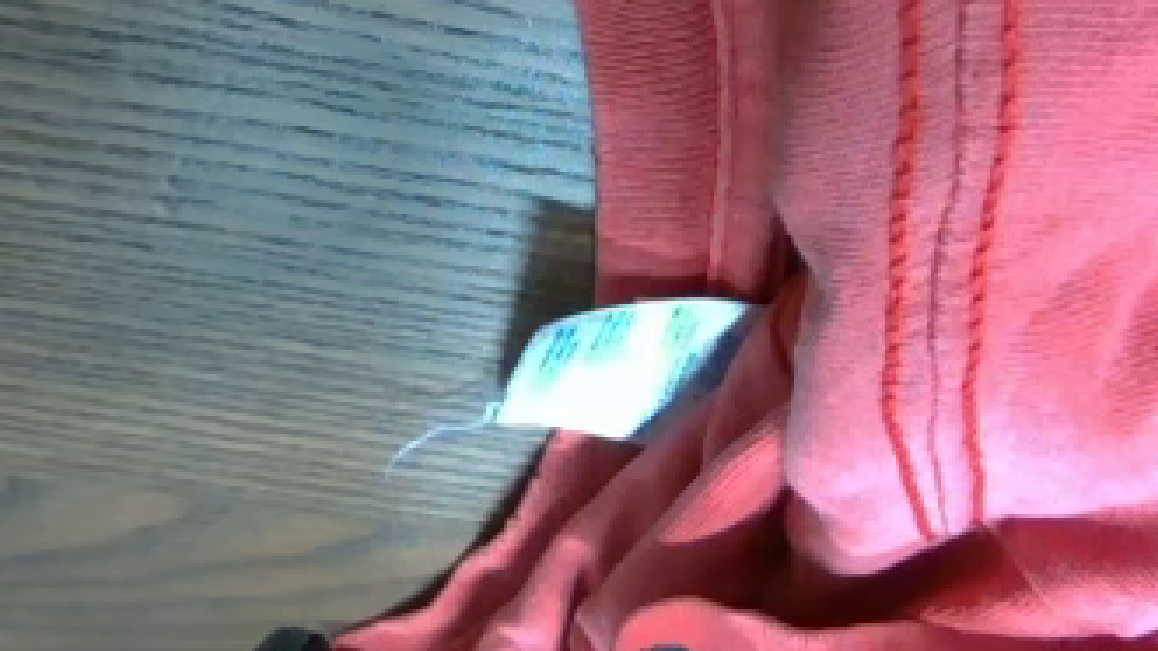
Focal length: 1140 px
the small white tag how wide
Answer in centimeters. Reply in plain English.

Probably around 3.0 cm.

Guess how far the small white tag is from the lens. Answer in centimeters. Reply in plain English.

15.4 cm, roughly.

